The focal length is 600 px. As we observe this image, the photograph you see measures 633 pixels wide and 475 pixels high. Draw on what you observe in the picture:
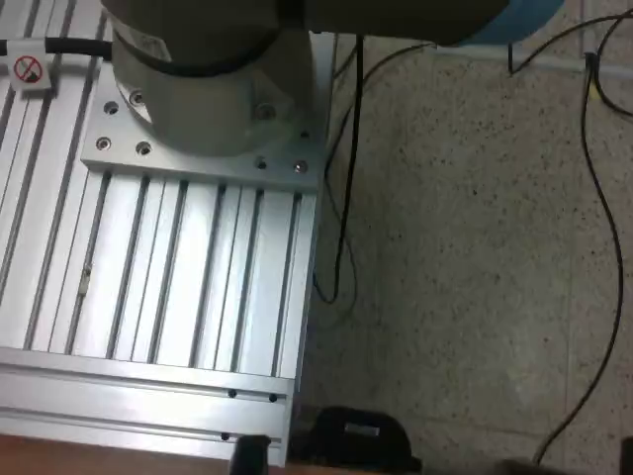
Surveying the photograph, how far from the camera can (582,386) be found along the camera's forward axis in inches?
48.48

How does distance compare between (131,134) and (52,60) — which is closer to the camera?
(131,134)

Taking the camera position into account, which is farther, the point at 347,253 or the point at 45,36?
the point at 347,253

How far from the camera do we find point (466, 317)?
4.132 ft

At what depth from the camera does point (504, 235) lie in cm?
131.0

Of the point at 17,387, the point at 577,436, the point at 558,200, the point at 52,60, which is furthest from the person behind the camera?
the point at 558,200

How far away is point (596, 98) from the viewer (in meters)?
1.406

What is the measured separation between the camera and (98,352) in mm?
437

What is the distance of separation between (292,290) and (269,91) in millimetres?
146

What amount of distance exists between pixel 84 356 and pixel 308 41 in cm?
27.5

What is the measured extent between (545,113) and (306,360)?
0.780 meters

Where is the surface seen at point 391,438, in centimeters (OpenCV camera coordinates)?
(9.5, 25.2, 76.7)

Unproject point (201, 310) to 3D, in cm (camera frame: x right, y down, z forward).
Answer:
(-8.5, 5.3, 45.1)

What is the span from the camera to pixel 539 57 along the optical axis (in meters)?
1.429

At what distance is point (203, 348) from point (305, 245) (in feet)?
0.353

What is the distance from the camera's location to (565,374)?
1.236 metres

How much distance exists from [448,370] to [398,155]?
478 mm

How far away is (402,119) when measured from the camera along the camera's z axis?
138.1 cm

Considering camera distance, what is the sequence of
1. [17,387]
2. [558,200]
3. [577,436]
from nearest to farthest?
[17,387] < [577,436] < [558,200]

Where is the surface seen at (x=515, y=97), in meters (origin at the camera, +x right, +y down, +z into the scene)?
(0.460, -0.327, 1.401)

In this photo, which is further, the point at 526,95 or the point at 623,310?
the point at 526,95

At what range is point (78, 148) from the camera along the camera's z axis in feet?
1.585

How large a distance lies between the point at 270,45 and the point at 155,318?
0.210m
